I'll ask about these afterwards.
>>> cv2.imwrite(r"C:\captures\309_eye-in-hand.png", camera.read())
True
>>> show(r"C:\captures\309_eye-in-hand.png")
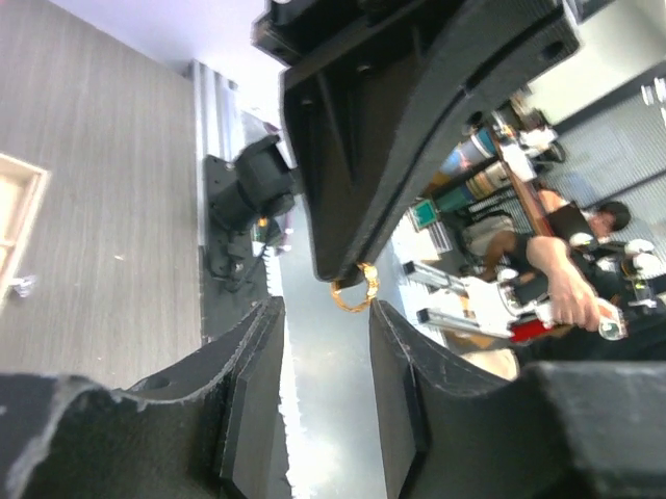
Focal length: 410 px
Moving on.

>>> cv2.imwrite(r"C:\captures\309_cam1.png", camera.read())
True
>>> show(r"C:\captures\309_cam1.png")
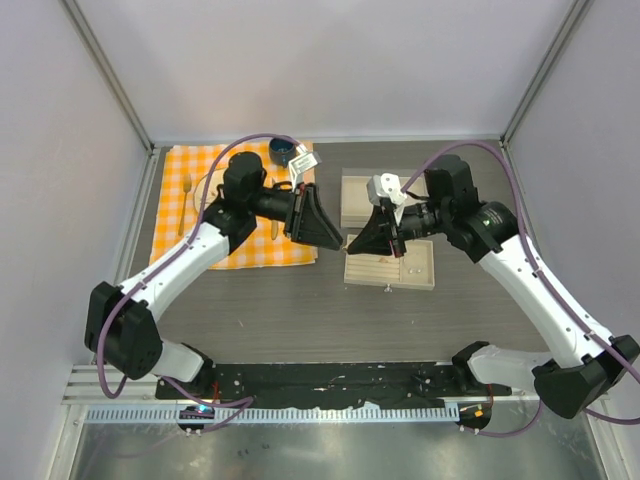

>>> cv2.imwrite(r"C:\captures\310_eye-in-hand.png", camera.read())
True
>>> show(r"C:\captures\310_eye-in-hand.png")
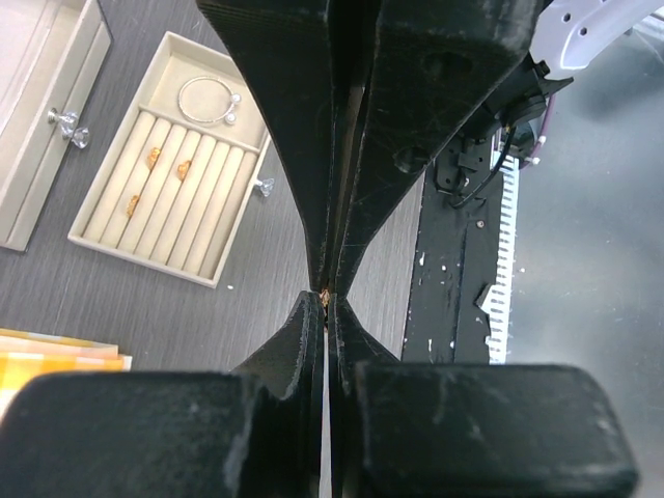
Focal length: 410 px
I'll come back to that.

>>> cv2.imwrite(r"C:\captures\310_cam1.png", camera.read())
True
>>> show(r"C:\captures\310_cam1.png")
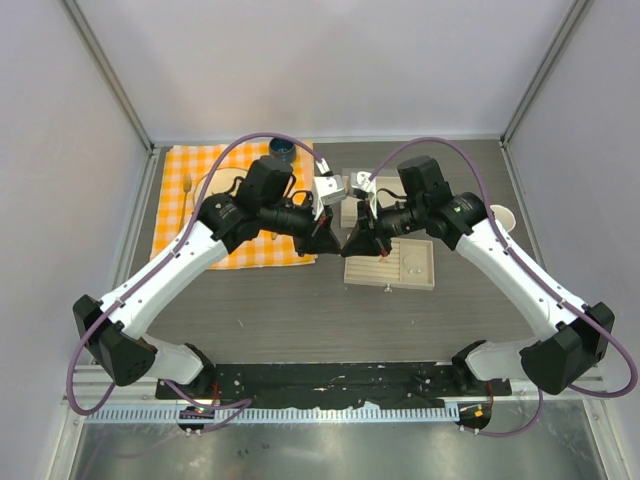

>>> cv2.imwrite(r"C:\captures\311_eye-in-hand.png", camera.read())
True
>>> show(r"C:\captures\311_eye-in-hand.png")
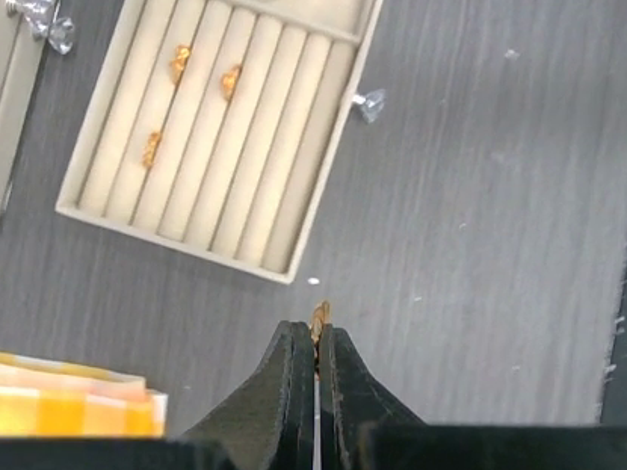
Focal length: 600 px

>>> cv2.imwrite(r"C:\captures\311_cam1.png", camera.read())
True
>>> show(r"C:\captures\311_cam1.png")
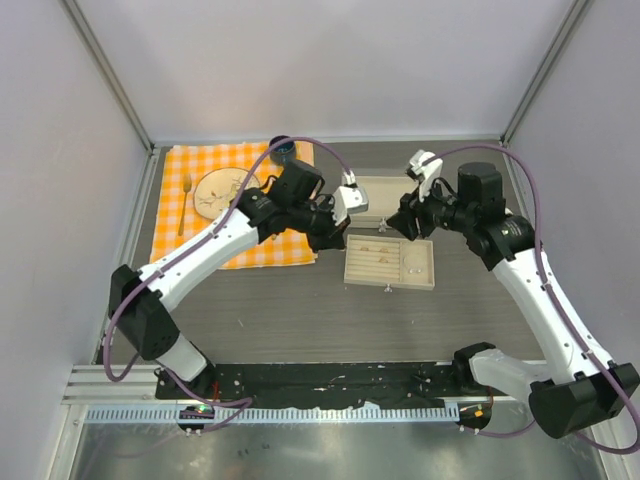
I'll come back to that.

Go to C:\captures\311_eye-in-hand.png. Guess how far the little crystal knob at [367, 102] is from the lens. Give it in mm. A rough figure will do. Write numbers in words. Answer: Three hundred forty-four millimetres.
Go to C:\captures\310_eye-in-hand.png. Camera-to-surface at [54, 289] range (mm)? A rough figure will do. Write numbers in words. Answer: Three hundred sixty-two millimetres.
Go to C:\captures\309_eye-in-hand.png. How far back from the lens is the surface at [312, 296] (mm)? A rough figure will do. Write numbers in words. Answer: Six hundred forty-six millimetres.
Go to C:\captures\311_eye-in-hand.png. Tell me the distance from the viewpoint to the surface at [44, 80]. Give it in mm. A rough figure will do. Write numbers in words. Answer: Three hundred forty-eight millimetres.
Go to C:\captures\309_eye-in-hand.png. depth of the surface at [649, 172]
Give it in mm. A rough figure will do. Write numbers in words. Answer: Three thousand one hundred ninety-five millimetres.
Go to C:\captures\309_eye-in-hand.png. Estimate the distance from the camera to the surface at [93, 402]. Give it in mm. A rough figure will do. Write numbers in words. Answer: Thirty-five millimetres.
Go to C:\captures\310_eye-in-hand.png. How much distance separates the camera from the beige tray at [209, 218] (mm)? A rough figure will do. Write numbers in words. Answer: Three hundred ninety-five millimetres.
